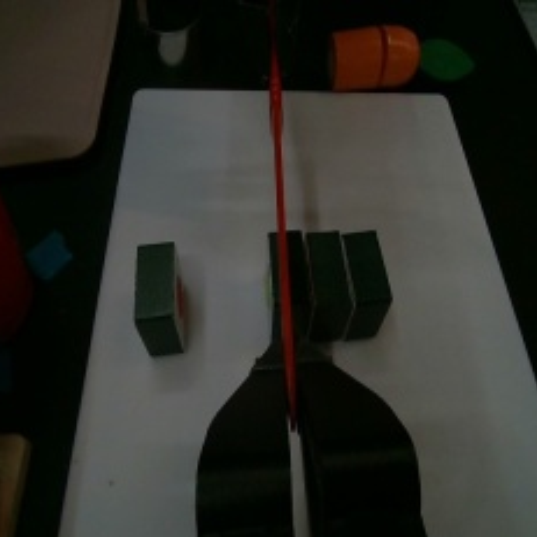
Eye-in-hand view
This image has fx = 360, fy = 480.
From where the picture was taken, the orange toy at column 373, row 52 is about 11.7in away.
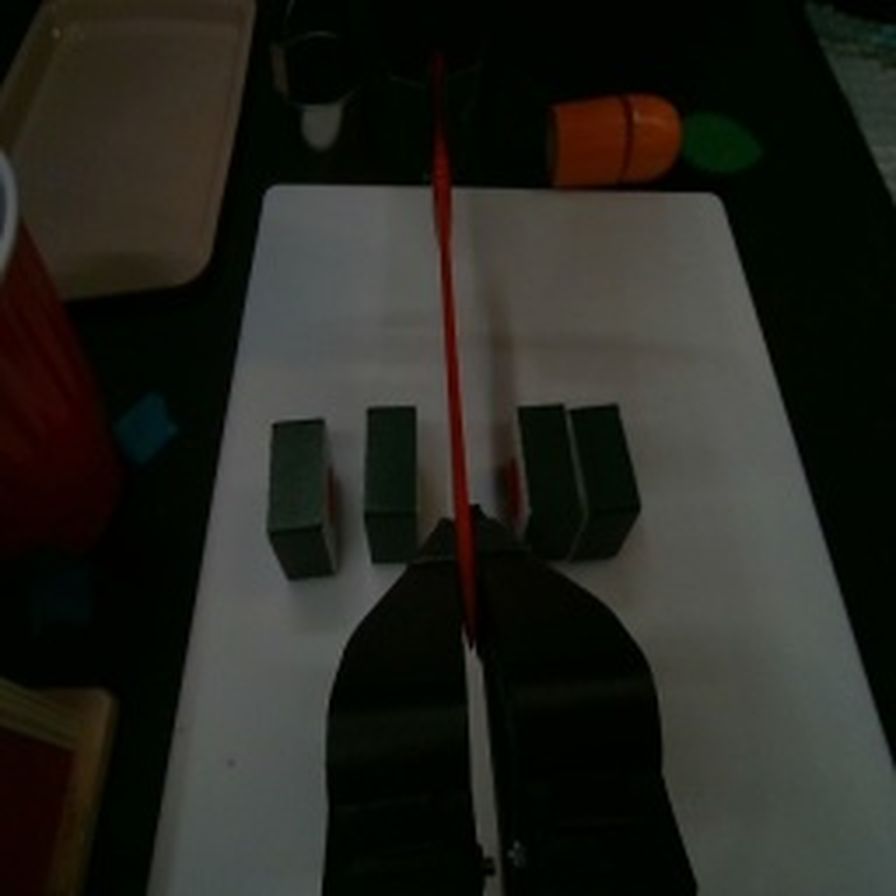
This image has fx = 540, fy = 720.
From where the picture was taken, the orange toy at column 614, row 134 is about 12.1in away.
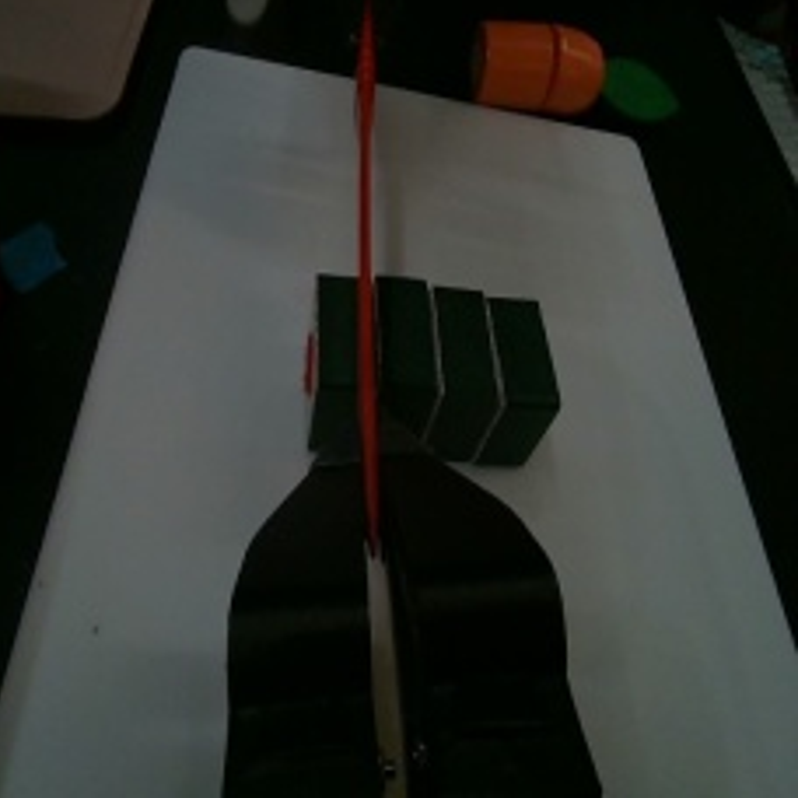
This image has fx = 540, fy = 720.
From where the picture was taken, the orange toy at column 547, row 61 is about 12.2in away.
